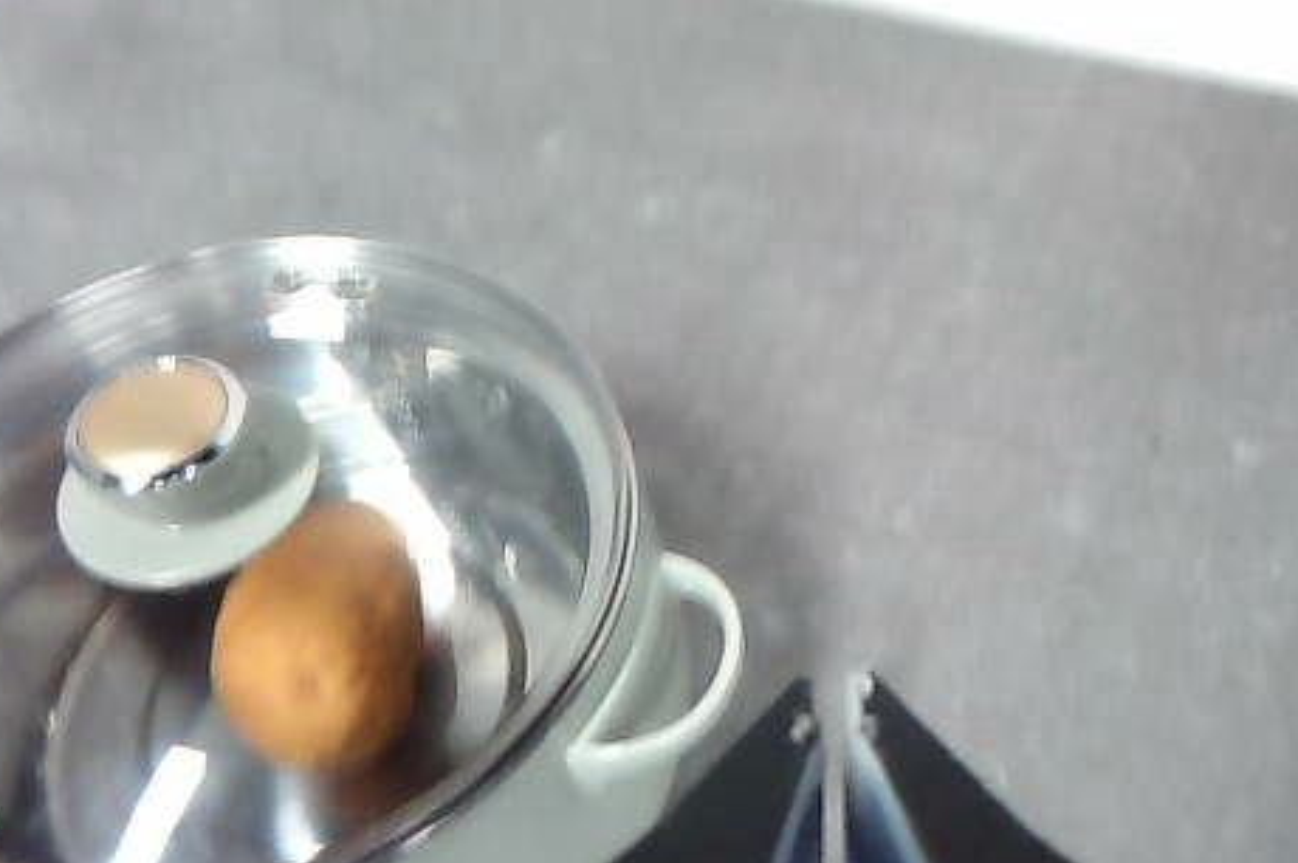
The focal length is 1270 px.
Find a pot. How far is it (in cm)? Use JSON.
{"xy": [636, 726], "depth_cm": 37.6}
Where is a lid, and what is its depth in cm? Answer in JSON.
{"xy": [452, 399], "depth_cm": 45.7}
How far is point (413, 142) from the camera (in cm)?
72.7
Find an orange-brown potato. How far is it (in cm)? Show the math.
Pixel: (320, 633)
Endpoints: (318, 509), (318, 779)
Apparent size = 779 - 509 = 270 px
Actual size: about 8.9 cm
Distance = focal length * actual size / apparent size = 1270 * 8.9 / 270 = 41.9 cm
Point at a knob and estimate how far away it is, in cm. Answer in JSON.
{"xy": [173, 466], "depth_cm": 33.1}
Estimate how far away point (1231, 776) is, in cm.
47.7
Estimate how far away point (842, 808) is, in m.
0.12
